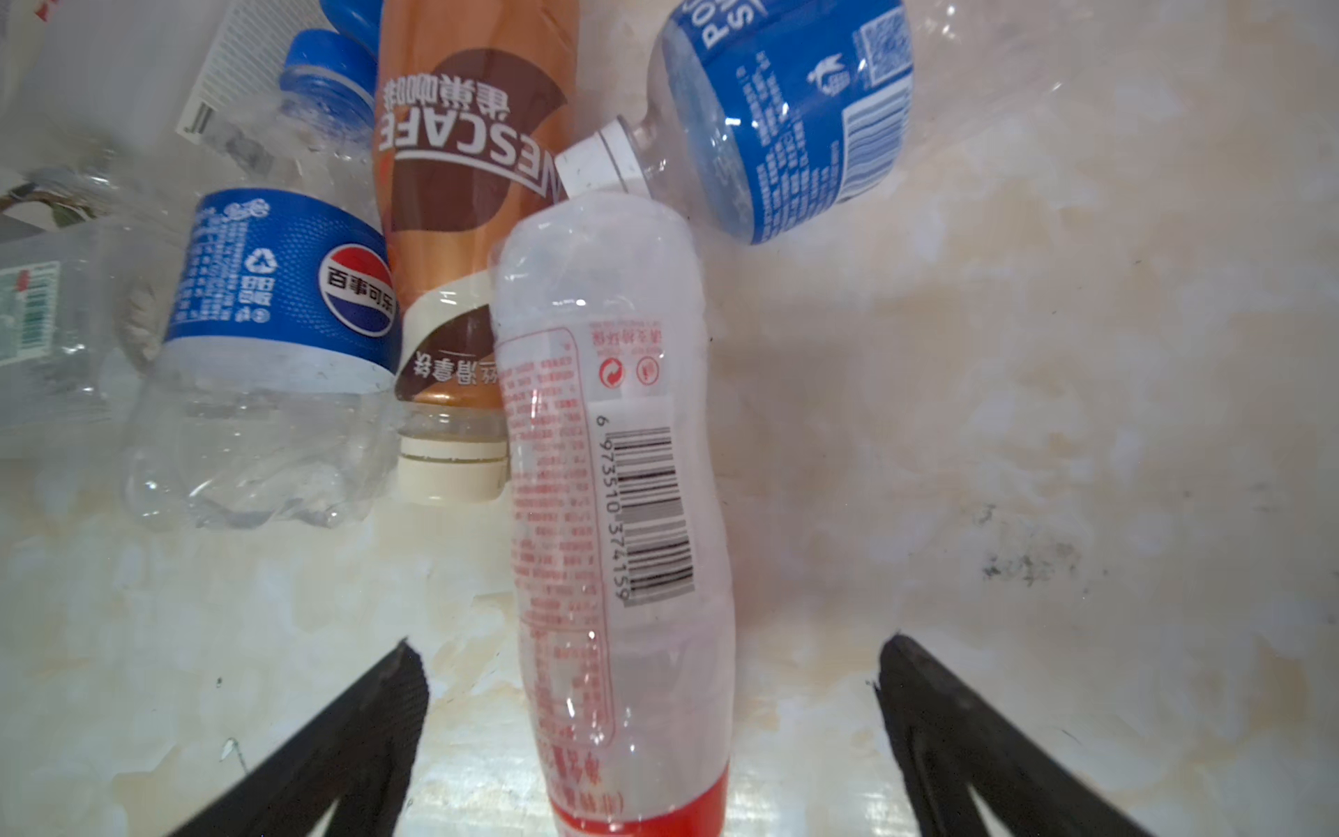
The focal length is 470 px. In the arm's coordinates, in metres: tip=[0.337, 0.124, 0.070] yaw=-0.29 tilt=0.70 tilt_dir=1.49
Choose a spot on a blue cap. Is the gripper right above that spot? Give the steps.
Blue cap: at (323, 50)
Where the gripper would land: (651, 653)
Gap right in the image ~ -0.113 m
Gap up in the image ~ 0.173 m
Image right, in the arm's axes = (cos(yaw), sin(yaw)) = (cos(-0.29), sin(-0.29)) = (0.958, -0.286)
Image up, in the arm's axes = (-sin(yaw), cos(yaw)) = (0.286, 0.958)
Move = gap right * image right + gap up * image up = -0.113 * (0.958, -0.286) + 0.173 * (0.286, 0.958) = (-0.059, 0.198) m
Target = tip + move = (0.337, 0.124) + (-0.059, 0.198) = (0.278, 0.322) m
Distance to move = sqrt((-0.059)**2 + 0.198**2) = 0.207 m
Lined up (within 0.02 m)? 0.207 >= 0.02, so no
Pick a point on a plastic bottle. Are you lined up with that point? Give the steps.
Plastic bottle: at (621, 565)
Where the gripper would land: (651, 653)
Gap right in the image ~ -0.006 m
Gap up in the image ~ 0.018 m
Image right, in the arm's axes = (cos(yaw), sin(yaw)) = (cos(-0.29), sin(-0.29)) = (0.958, -0.286)
Image up, in the arm's axes = (-sin(yaw), cos(yaw)) = (0.286, 0.958)
Move = gap right * image right + gap up * image up = -0.006 * (0.958, -0.286) + 0.018 * (0.286, 0.958) = (-0.001, 0.019) m
Target = tip + move = (0.337, 0.124) + (-0.001, 0.019) = (0.336, 0.143) m
Distance to move = sqrt((-0.001)**2 + 0.019**2) = 0.019 m
Lined up (within 0.02 m)? 0.019 < 0.02, so yes
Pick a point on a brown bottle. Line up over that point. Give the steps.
Brown bottle: at (476, 82)
Where the gripper would land: (651, 653)
Gap right in the image ~ -0.045 m
Gap up in the image ~ 0.135 m
Image right, in the arm's axes = (cos(yaw), sin(yaw)) = (cos(-0.29), sin(-0.29)) = (0.958, -0.286)
Image up, in the arm's axes = (-sin(yaw), cos(yaw)) = (0.286, 0.958)
Move = gap right * image right + gap up * image up = -0.045 * (0.958, -0.286) + 0.135 * (0.286, 0.958) = (-0.004, 0.142) m
Target = tip + move = (0.337, 0.124) + (-0.004, 0.142) = (0.333, 0.266) m
Distance to move = sqrt((-0.004)**2 + 0.142**2) = 0.142 m
Lined up to begin with (within 0.02 m)? 0.142 >= 0.02, so no
